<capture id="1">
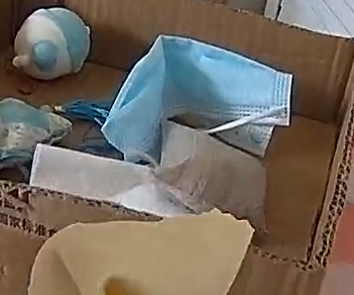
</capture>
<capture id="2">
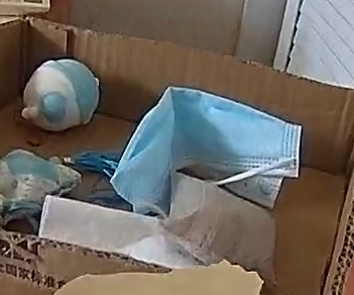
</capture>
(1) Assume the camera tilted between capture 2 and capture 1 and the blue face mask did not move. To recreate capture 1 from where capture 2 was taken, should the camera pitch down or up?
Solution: down
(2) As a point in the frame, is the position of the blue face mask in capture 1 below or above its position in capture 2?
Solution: above
